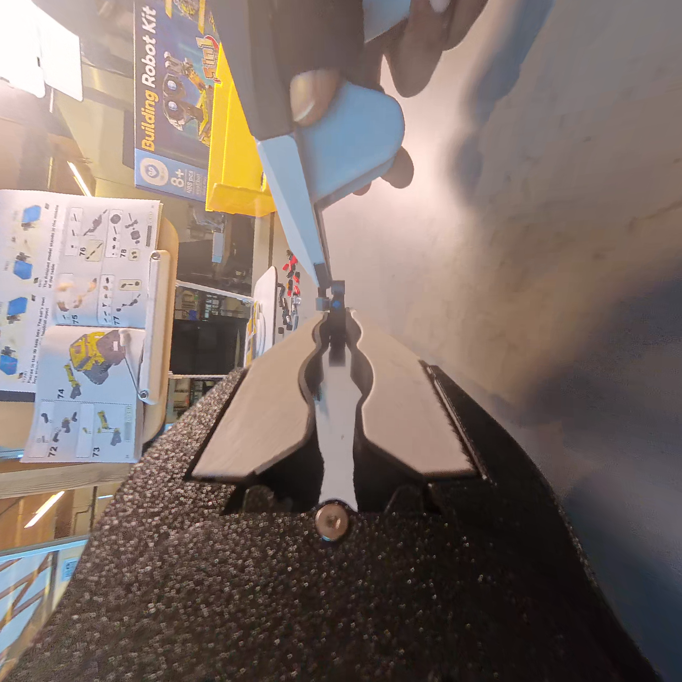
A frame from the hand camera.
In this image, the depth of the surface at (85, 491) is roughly 3.9 m.
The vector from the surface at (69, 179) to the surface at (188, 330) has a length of 3.3 m.
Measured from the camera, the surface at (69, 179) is 3.6 m away.
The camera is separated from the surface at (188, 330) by 2.2 m.
